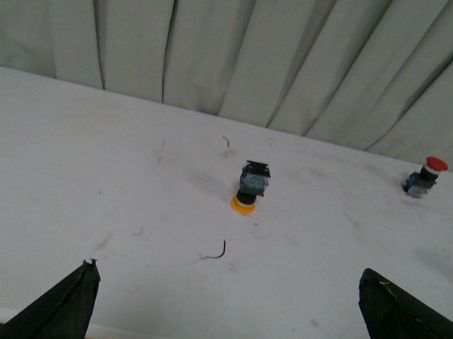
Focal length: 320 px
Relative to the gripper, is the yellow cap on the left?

no

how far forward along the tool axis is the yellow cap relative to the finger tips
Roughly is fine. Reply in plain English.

The gripper's remaining advance to be level with the yellow cap is 329mm.

